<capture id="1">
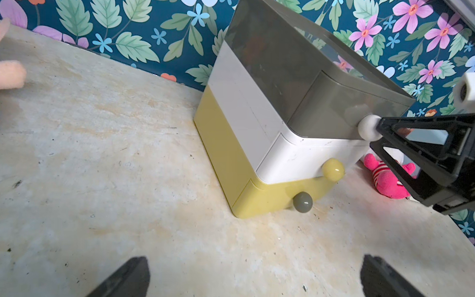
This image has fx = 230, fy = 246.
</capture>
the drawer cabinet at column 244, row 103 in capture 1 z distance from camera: 0.29m.
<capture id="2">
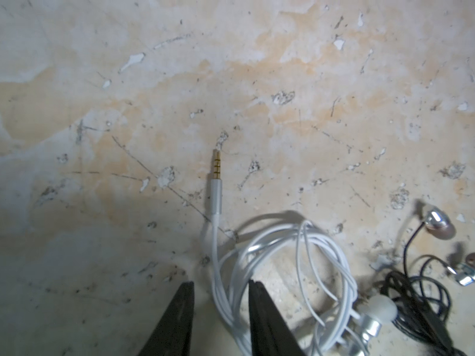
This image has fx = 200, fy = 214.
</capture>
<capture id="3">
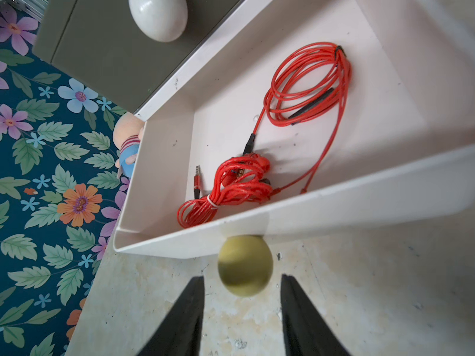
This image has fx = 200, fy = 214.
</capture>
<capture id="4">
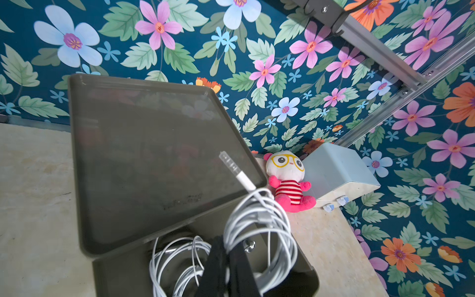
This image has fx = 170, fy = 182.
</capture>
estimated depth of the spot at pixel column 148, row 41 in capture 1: 0.46m.
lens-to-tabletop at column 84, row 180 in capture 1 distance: 0.27m.
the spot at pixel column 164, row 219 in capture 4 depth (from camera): 0.15m.
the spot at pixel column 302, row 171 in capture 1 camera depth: 0.28m.
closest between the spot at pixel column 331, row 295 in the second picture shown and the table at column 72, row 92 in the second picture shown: The table at column 72, row 92 in the second picture shown.
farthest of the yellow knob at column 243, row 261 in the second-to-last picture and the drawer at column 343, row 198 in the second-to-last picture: The yellow knob.
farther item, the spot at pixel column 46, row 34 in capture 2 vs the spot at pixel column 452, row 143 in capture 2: The spot at pixel column 452, row 143 in capture 2.
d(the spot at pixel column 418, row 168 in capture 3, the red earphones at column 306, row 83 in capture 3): 0.11m.
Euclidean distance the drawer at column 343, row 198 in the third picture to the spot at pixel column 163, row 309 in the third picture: 0.30m.
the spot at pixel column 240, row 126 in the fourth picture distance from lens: 0.52m.
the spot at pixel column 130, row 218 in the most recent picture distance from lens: 0.14m.
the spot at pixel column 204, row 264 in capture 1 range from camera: 0.26m.
